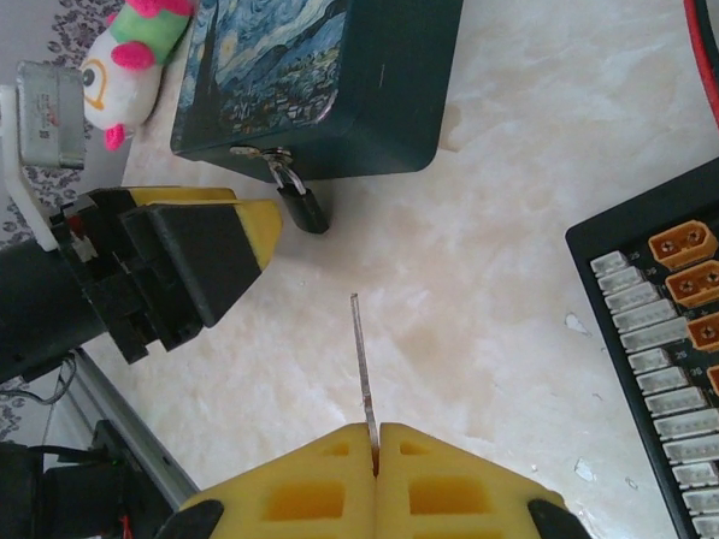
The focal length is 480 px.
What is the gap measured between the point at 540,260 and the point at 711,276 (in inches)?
2.74

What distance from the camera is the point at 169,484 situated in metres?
0.395

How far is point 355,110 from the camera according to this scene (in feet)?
0.679

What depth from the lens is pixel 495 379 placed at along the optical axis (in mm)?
204

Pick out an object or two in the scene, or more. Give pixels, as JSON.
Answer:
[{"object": "key", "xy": [365, 368]}]

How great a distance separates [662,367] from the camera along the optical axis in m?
0.147

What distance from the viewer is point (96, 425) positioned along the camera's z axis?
518 millimetres

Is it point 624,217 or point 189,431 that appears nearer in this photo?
point 624,217

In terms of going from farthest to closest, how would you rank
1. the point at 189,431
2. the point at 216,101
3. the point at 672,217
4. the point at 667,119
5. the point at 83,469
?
the point at 83,469
the point at 189,431
the point at 216,101
the point at 667,119
the point at 672,217

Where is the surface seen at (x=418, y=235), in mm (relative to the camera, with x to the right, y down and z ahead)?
(31, -18, 250)

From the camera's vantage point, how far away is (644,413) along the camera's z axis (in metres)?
0.149

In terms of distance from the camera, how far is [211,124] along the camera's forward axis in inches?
11.02

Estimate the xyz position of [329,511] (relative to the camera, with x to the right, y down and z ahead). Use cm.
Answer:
(-0.5, 3.7, 7.1)

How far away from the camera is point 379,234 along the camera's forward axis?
270 millimetres

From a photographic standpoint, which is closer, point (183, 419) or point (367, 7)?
point (367, 7)

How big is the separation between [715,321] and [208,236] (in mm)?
188

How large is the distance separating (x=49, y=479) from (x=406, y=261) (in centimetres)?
36.4

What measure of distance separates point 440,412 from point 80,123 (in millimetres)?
206
